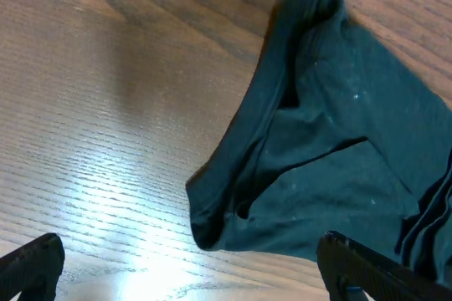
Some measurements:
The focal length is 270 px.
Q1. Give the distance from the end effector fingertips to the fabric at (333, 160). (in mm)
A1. approx 178 millimeters

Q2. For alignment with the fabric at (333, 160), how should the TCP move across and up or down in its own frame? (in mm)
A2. right 119 millimeters; down 34 millimeters

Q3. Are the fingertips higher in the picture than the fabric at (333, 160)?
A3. no

